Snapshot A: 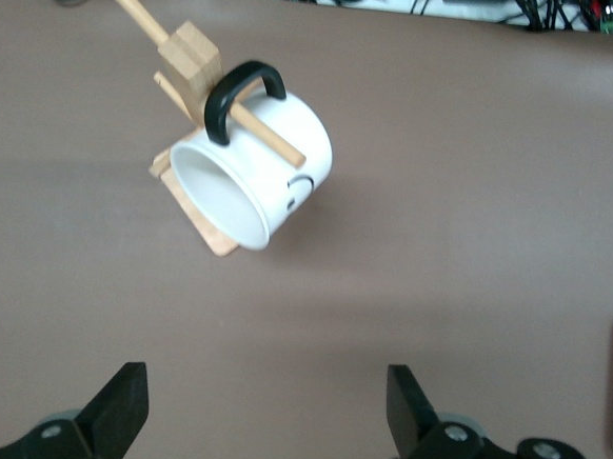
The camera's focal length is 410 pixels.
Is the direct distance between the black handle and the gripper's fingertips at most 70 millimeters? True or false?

False.

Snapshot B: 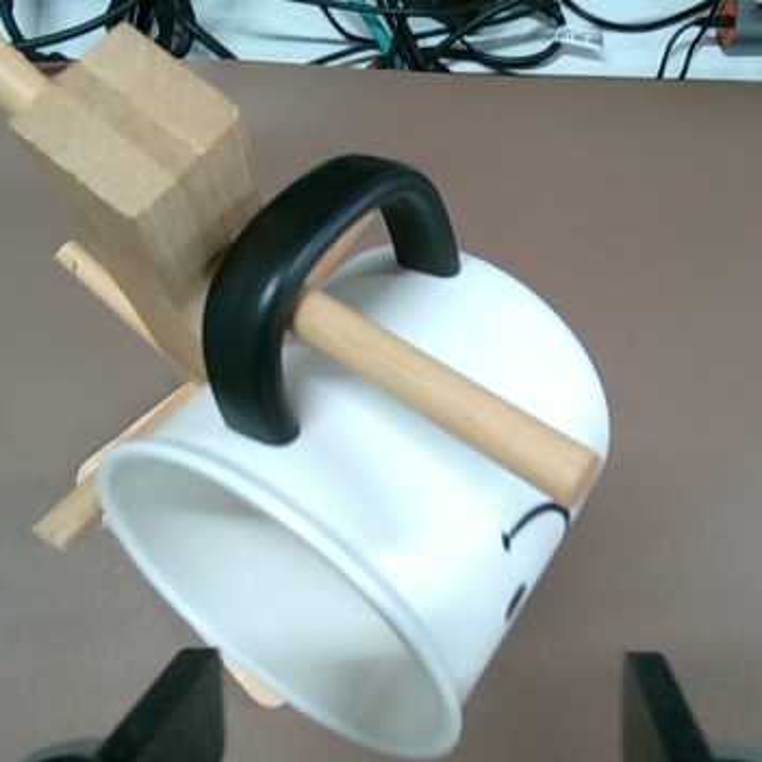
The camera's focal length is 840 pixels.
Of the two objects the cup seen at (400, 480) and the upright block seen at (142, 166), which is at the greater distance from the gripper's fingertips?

The upright block.

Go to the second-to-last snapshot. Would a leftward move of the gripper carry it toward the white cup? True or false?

True.

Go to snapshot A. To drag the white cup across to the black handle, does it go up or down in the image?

Up.

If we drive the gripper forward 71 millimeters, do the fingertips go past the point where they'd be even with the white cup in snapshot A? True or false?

False.

